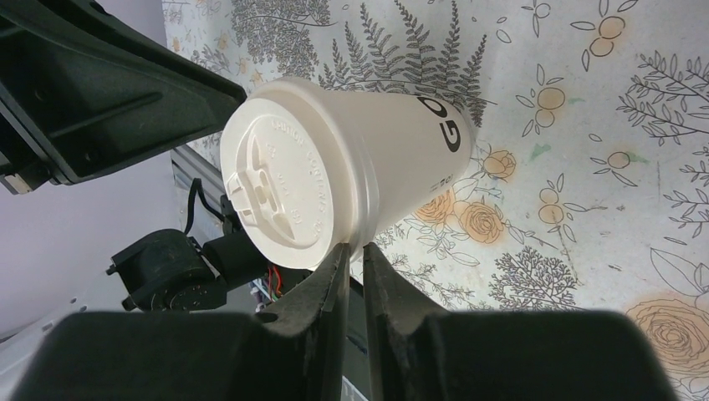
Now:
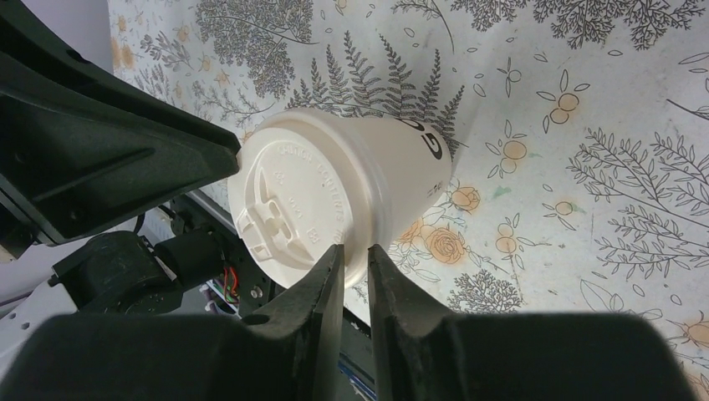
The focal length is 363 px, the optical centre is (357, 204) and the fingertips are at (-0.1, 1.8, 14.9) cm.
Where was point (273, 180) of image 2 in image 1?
[265, 151]
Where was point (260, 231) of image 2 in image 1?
[248, 196]
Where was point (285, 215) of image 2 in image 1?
[273, 188]
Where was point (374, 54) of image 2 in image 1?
[390, 22]
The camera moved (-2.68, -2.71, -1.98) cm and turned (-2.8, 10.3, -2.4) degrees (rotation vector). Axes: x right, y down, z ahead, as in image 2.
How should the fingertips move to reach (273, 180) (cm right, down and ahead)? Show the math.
Match in image 1: (265, 151)
Lens distortion: small
Corrected for the turn = (265, 151) rotated by (2.8, -10.3, 2.4) degrees = (193, 123)
Parallax in x = 193 - 273 = -80 px
Pixels from centre = 193 - 357 = -164 px
Depth = (focal length · move right - pixels from centre · move ahead) / parallax = (363 · (-2.68) - (-164) · (-1.98)) / (-80) = (-972.84 - 324.72) / (-80) = -1297.56 / (-80) = 16.2 cm
Right of the camera = (x - centre x) · depth / focal length = (273 - 357) · 16.2 / 363 = -3.7 cm
Down from the camera = (y - centre y) · depth / focal length = (180 - 204) · 16.2 / 363 = -1.1 cm
Offset = (right, down, depth) - fingertips = (-3.7, -1.1, 16.2) - (-0.1, 1.8, 14.9) = (-3.6, -2.9, 1.3) cm
Between the fingers? no
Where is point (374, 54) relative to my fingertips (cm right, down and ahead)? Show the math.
Match in image 1: (390, 22)
Lens distortion: small
Corrected for the turn = (390, 22) rotated by (2.8, -10.3, 2.4) degrees = (333, 0)
Parallax in y = 0 - 54 = -54 px
Pixels from centre = 0 - 204 = -204 px
Depth = (focal length · move down - pixels from centre · move ahead) / parallax = (363 · (-2.71) - (-204) · (-1.98)) / (-54) = (-983.73 - 403.92) / (-54) = -1387.65 / (-54) = 25.7 cm
Right of the camera = (x - centre x) · depth / focal length = (374 - 357) · 25.7 / 363 = 1.2 cm
Down from the camera = (y - centre y) · depth / focal length = (54 - 204) · 25.7 / 363 = -10.6 cm
Offset = (right, down, depth) - fingertips = (1.2, -10.6, 25.7) - (-0.1, 1.8, 14.9) = (1.3, -12.4, 10.8) cm
Between the fingers? no
